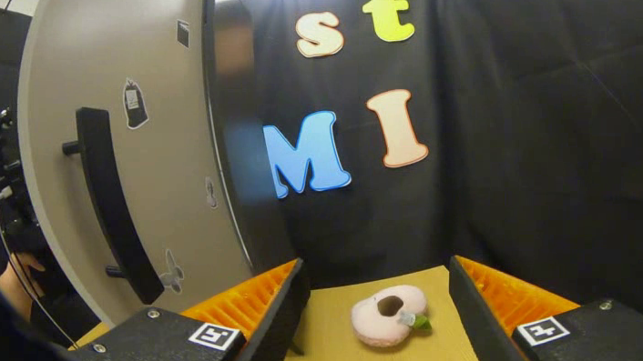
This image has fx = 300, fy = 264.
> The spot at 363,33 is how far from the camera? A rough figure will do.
Approximately 0.96 m
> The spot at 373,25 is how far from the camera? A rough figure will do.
Approximately 0.96 m
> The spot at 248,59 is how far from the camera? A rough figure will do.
Approximately 0.64 m
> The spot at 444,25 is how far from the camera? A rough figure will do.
Approximately 0.88 m
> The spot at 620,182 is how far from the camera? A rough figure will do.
Approximately 0.39 m
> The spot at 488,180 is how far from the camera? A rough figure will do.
Approximately 0.82 m
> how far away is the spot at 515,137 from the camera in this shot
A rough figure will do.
Approximately 0.69 m
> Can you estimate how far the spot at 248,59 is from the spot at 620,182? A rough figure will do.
Approximately 0.95 m
